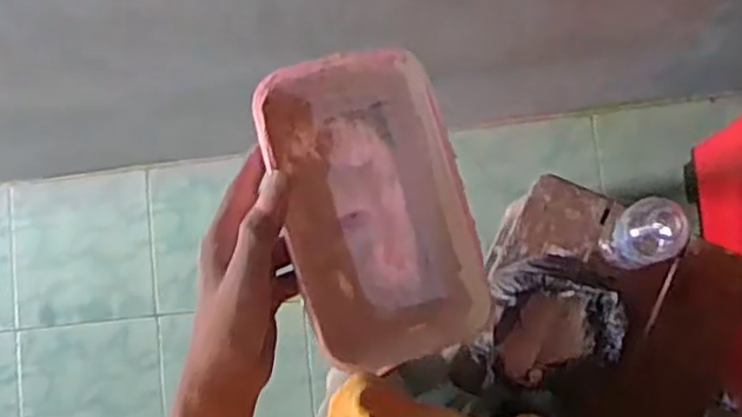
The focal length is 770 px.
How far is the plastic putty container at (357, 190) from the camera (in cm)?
49.8
